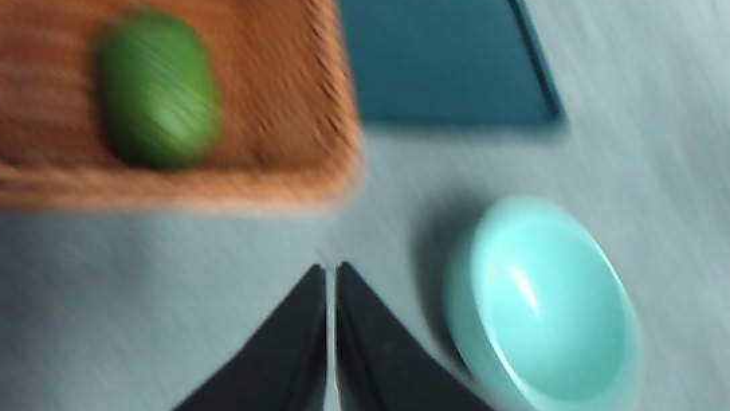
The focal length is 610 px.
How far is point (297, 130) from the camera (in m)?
0.326
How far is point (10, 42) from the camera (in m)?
0.298
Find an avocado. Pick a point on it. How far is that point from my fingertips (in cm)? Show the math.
Where the fingertips would meet: at (337, 281), depth ≈ 12.3 cm
Avocado: at (159, 108), depth ≈ 26.5 cm
Ahead = object depth - fingertip depth = 26.5 - 12.3 = 14.2 cm
Right of the fingertips ≈ -7.6 cm
Down from the fingertips ≈ -4.1 cm
Total distance = √(ahead² + right² + down²) = √(14.2² + (-7.6)² + (-4.1)²) = 16.6 cm
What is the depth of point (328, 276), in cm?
34.0
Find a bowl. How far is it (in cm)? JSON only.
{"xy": [538, 308], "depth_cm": 40.2}
